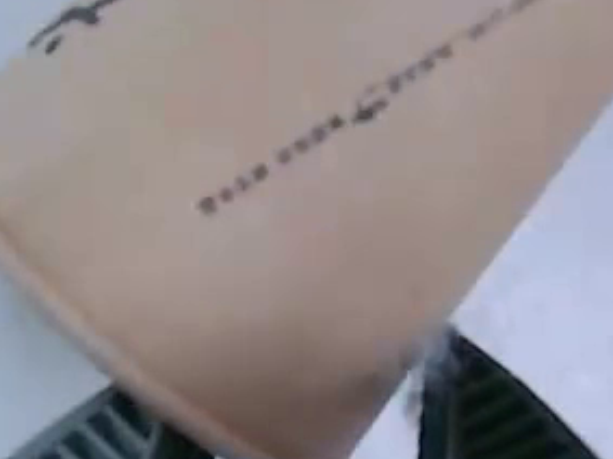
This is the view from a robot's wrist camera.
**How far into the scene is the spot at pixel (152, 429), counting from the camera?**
0.138 m.

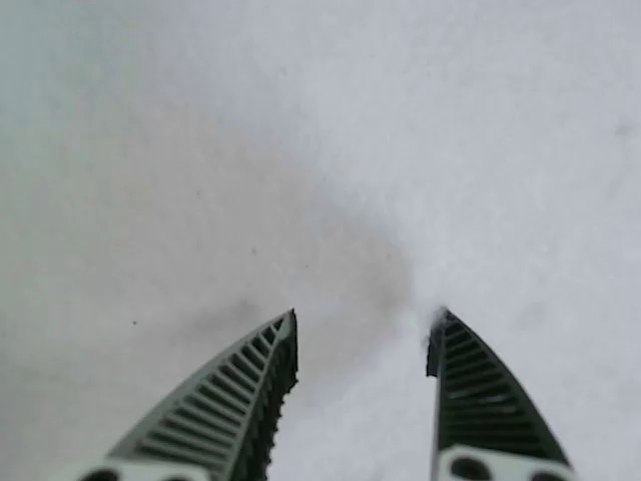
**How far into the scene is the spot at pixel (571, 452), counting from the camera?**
0.145 m.

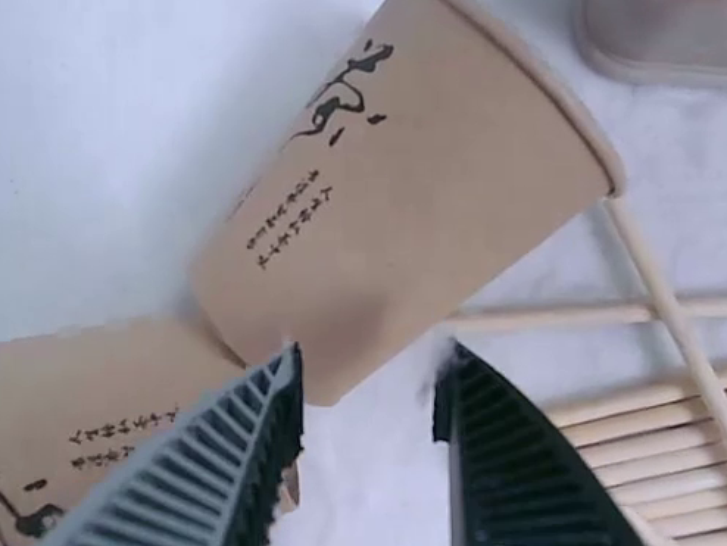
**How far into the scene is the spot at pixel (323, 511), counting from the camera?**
0.198 m.

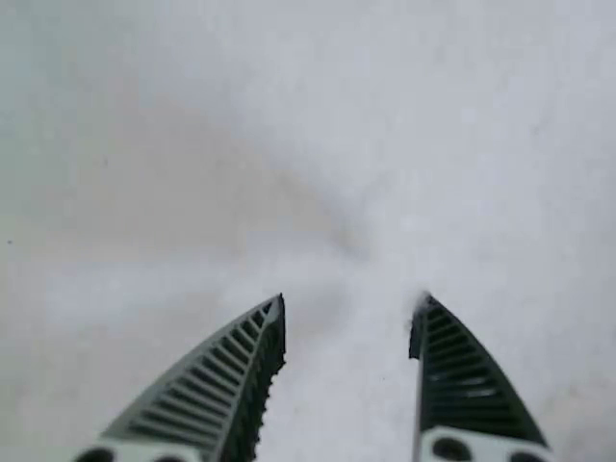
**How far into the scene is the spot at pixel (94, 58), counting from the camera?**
0.136 m.

